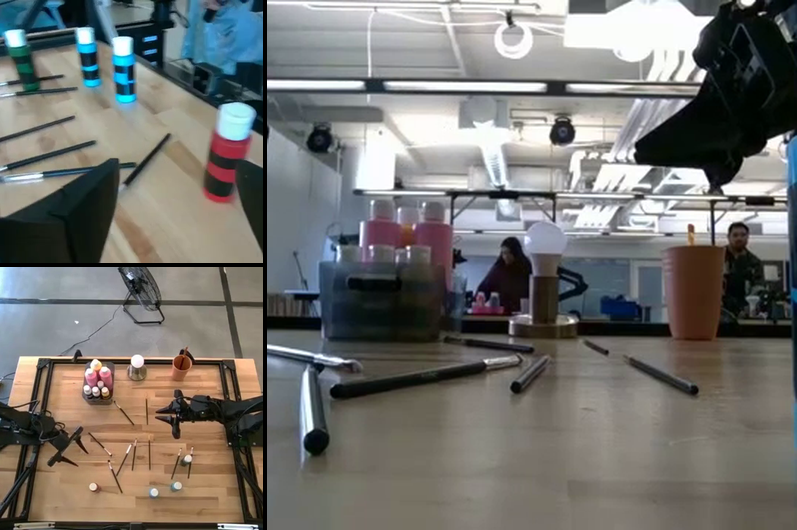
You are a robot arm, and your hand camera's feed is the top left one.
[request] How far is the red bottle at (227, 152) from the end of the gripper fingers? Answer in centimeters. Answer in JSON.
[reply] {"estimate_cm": 10.0}
